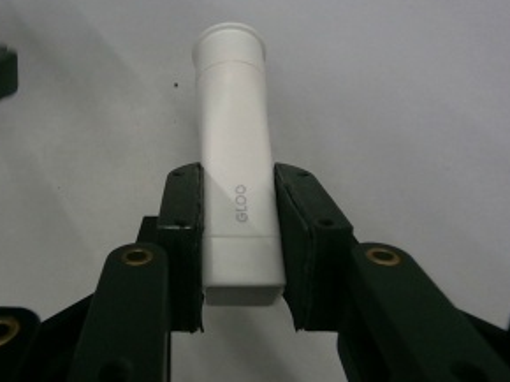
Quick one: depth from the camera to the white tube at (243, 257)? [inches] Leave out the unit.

3

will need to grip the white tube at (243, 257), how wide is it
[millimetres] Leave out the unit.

16

